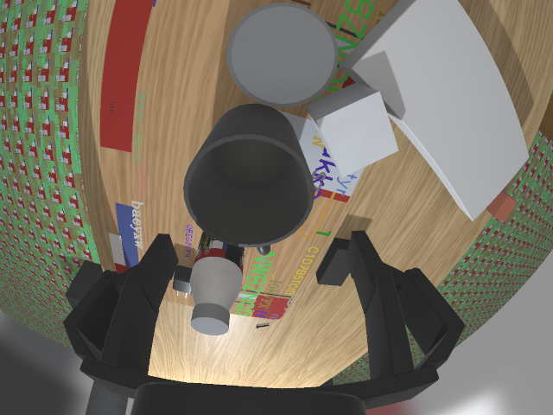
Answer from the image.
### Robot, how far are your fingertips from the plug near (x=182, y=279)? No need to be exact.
The gap is 0.23 m.

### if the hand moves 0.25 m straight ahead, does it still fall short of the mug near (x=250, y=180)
No

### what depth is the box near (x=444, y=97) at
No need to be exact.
The box near (x=444, y=97) sits about 0.17 m away.

